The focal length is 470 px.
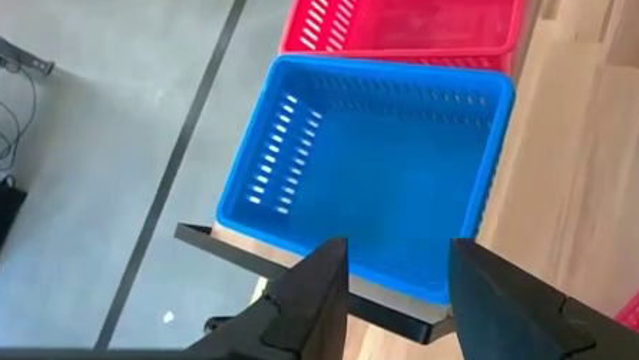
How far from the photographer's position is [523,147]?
414 millimetres

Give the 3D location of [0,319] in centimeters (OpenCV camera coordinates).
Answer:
(-144.8, 63.6, 225.3)

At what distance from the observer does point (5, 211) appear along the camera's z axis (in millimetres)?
2387

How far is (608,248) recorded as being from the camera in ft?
1.166

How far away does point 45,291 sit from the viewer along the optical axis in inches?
84.47

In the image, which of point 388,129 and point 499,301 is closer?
point 499,301

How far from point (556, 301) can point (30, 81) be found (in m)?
3.199

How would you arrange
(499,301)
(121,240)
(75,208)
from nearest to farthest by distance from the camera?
(499,301)
(121,240)
(75,208)

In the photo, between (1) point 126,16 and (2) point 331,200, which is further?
(1) point 126,16

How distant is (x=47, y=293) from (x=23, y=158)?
818 millimetres

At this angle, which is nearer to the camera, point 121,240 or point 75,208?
point 121,240

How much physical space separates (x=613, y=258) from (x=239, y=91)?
1.676m

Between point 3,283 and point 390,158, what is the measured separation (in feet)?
8.438

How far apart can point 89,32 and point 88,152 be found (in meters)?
0.754

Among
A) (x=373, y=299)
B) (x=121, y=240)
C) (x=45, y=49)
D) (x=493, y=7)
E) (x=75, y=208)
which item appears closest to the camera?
(x=373, y=299)

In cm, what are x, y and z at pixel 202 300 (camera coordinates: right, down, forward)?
(-40.7, 42.5, 168.3)

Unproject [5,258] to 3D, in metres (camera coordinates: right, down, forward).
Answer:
(-1.507, 0.381, 2.376)

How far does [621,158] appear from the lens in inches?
14.49

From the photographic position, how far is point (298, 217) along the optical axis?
1.086 feet

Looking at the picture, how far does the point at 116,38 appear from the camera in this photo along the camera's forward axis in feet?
8.063

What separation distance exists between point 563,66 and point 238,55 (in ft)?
5.505

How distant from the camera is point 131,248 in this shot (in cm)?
194.3

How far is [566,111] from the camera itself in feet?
1.323
